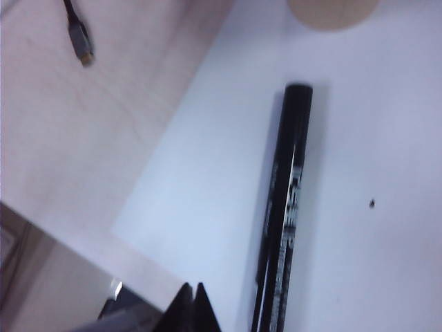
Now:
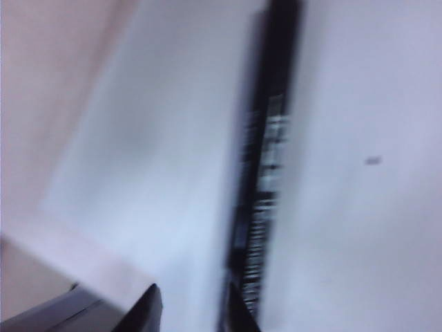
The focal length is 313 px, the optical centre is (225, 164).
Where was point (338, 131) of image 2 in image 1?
[341, 179]
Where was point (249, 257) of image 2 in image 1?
[274, 277]
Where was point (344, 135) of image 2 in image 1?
[346, 182]
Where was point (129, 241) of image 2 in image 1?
[180, 262]
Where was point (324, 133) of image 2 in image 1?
[331, 181]
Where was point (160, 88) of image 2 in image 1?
[207, 146]
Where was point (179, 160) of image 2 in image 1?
[220, 199]
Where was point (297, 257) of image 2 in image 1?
[312, 278]
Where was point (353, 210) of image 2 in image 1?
[356, 241]
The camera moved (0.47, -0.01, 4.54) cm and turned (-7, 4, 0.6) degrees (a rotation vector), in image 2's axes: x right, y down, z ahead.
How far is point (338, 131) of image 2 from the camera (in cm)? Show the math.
Match in image 1: (341, 179)
Lens distortion: small
With the camera's turn undone = (341, 179) rotated by (7, -4, -0.6) degrees = (317, 140)
Shift in x = 317 - 338 = -21 px
Pixels from centre = 317 - 225 = 92 px
Depth = (focal length × move right - pixels from centre × move ahead) / shift = (313 × 0.47 - 92 × 4.54) / (-21) = (147.11 - 417.68) / (-21) = -270.57 / (-21) = 12.9 cm
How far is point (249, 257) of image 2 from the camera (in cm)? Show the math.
Match in image 1: (274, 277)
Lens distortion: small
With the camera's turn undone = (274, 277) rotated by (7, -4, -0.6) degrees = (251, 234)
Shift in y = 234 - 257 = -23 px
Pixels from centre = 234 - 164 = 70 px
Depth = (focal length × move down - pixels from centre × move ahead) / shift = (313 × (-0.01) - 70 × 4.54) / (-23) = (-3.13 - 317.8) / (-23) = -320.93 / (-23) = 14.0 cm
